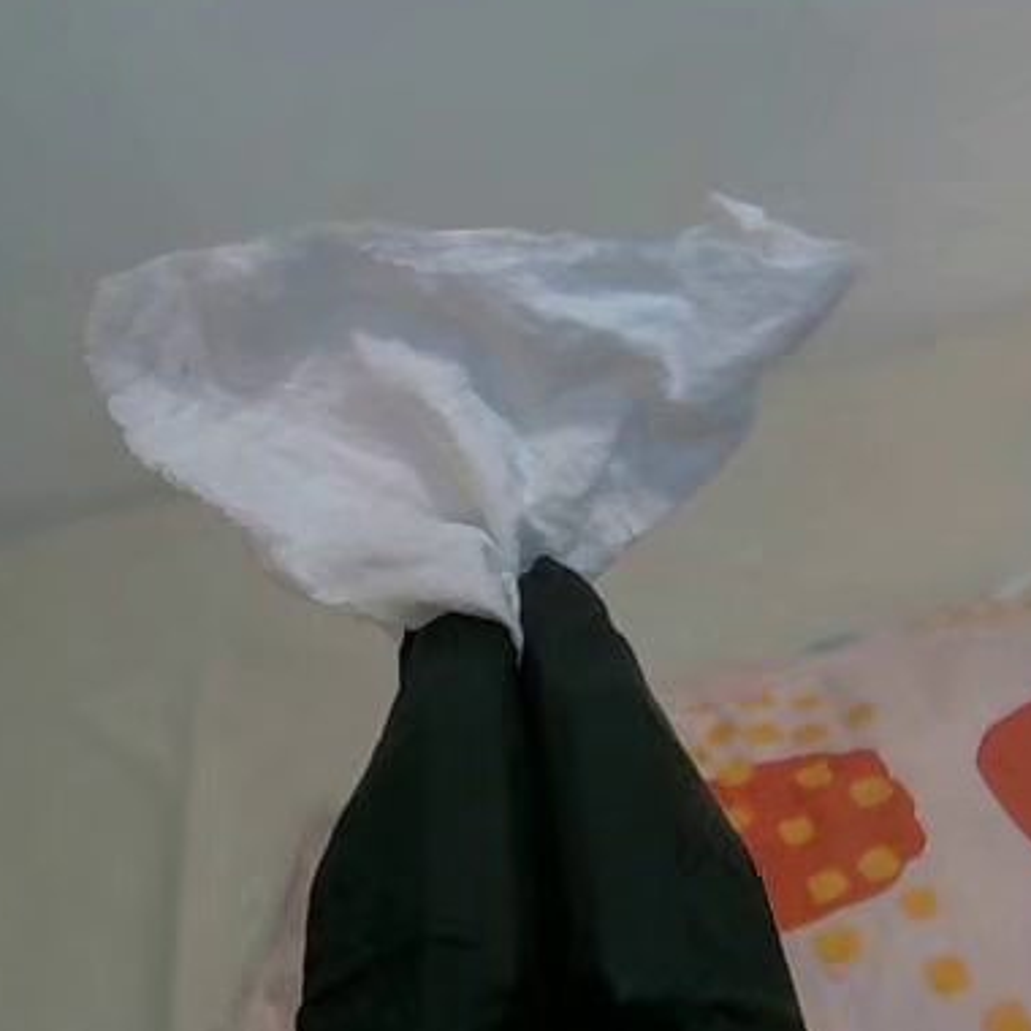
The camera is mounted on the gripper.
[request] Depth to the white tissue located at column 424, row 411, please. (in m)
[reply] ~0.114 metres
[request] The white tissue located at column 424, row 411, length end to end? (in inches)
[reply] ~2.6 inches
